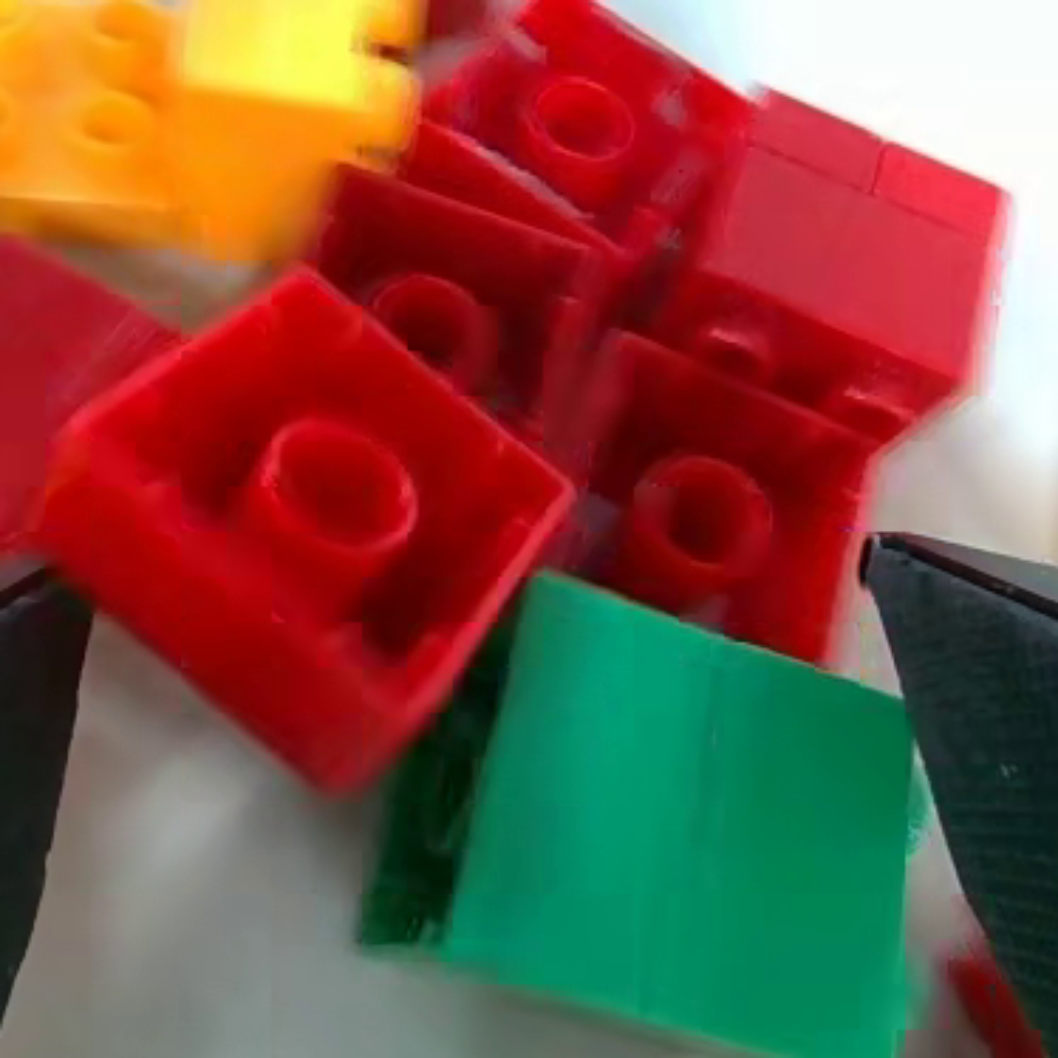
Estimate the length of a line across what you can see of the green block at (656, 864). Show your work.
True size ≈ 3.3 cm
Edge pixels: (613, 1017), (721, 636)
Size in pixels = √((721 − 613)² + (1017 − 636)²) = 396 px
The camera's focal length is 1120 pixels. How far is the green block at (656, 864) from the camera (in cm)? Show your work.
Depth = focal length × true size / size in pixels = 1120 × 3.3 / 396 = 9.3 cm
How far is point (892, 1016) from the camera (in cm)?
9.0
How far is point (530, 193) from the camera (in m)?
0.118
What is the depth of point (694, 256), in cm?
11.3
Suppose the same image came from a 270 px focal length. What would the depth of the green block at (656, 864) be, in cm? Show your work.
Depth = focal length × true size / size in pixels = 270 × 3.3 / 396 = 2.2 cm
